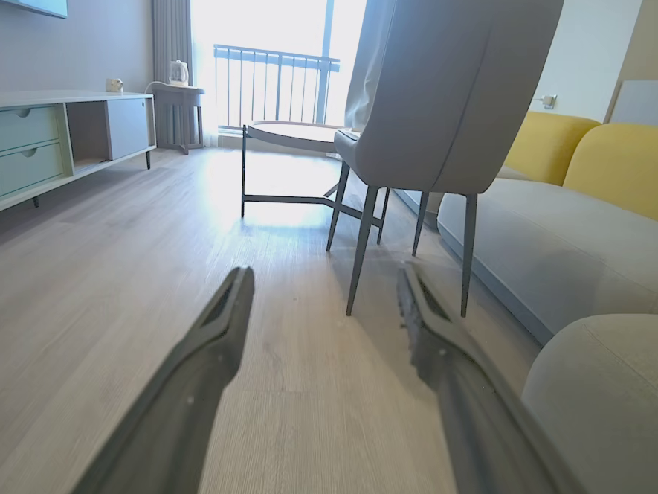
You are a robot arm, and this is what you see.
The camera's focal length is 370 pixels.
the grey chair located at (447, 83) → the surface at (271, 435) length = 88 centimetres
lens-to-small round table located at (292, 132) distance = 163 centimetres
the grey chair located at (447, 83) distance from lens = 86 centimetres
range to the surface at (532, 54) = 84 centimetres
the surface at (343, 283) z-depth = 135 centimetres
the surface at (140, 376) compared to the surface at (271, 435), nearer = The surface at (271, 435)
